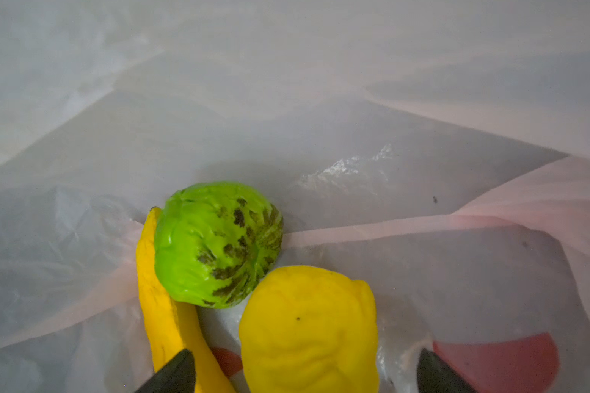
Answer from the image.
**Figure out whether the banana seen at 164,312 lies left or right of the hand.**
left

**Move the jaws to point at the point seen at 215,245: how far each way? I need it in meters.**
left 0.044, then up 0.019

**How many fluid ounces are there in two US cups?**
16 fluid ounces

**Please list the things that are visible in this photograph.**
A long yellow banana-like item, a rounded green item with dark markings, a lumpy yellow item, translucent plastic sheeting and two dark gripper tips are visible.

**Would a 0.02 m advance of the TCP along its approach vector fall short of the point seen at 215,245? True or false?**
True

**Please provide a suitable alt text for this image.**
Brightly coloured produce-like items rest on translucent plastic in front of a gripper.

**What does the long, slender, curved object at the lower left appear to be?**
A banana, possibly a toy one

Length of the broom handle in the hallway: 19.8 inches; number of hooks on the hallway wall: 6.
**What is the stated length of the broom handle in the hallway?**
19.8 inches

